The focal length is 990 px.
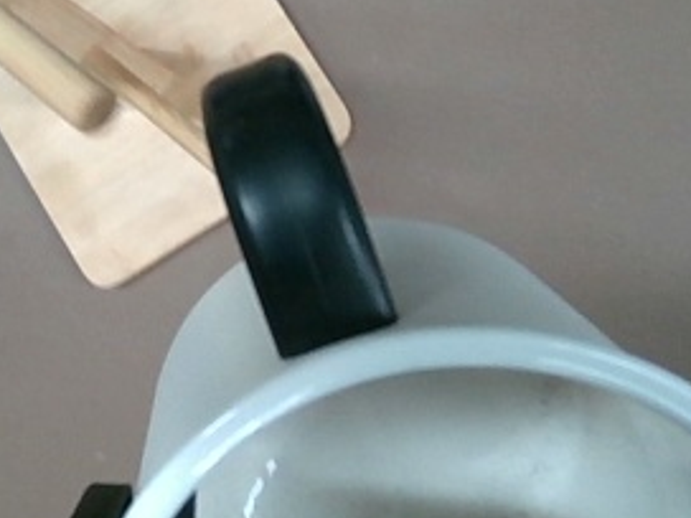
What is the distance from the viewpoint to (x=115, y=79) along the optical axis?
35.9 centimetres

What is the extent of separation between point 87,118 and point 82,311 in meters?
0.350

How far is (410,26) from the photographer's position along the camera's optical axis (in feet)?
1.654

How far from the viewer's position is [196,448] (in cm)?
12.4

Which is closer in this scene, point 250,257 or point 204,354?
point 250,257

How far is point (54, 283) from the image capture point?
0.516 meters

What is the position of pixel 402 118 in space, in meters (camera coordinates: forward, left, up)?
(0.506, -0.027, 0.072)

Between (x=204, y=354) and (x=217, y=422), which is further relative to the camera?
(x=204, y=354)

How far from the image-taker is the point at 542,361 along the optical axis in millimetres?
124

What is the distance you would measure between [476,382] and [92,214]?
0.343m

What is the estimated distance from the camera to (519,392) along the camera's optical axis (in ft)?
0.659

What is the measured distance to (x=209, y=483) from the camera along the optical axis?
209 mm

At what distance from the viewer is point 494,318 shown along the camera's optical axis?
0.137 m

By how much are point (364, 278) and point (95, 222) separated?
1.301ft

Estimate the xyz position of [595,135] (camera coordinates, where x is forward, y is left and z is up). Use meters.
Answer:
(0.503, -0.120, 0.061)

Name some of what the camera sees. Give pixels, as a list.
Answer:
- rack (130,105)

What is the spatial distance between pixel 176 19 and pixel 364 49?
9.8cm

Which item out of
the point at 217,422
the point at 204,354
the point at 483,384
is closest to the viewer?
the point at 217,422
